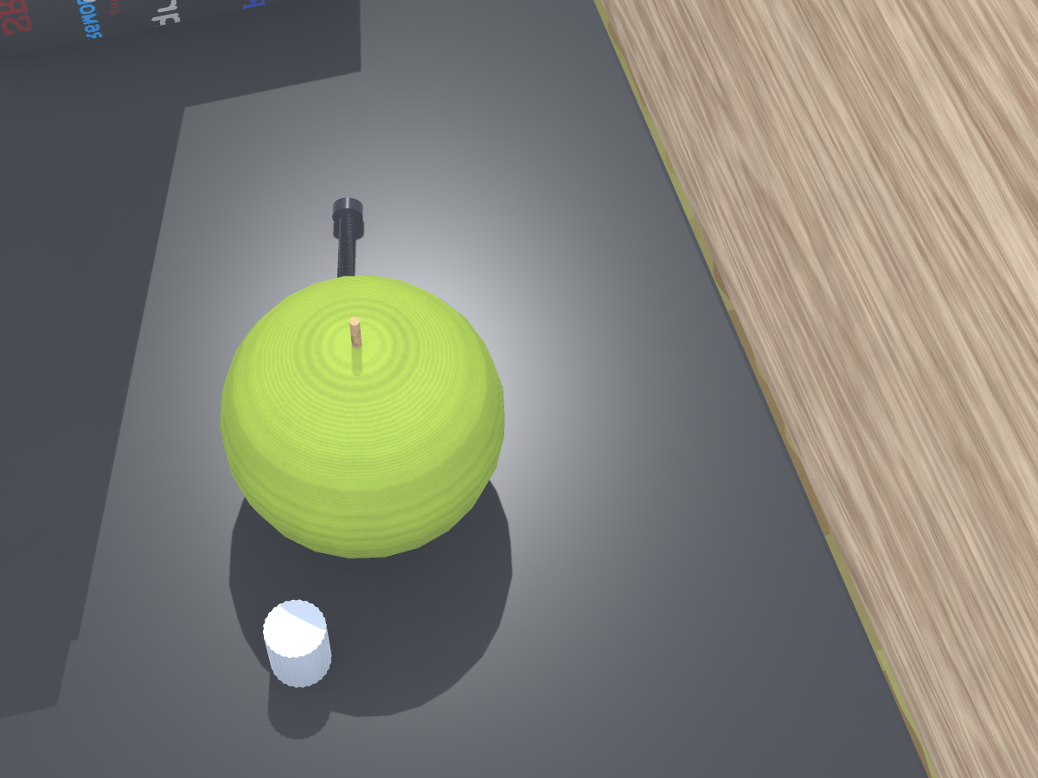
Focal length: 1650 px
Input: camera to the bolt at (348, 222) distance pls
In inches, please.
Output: 19.9 inches
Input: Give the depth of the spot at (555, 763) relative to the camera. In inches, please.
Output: 16.7 inches
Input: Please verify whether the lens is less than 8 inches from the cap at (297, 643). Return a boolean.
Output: false
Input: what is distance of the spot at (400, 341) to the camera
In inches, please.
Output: 16.1 inches
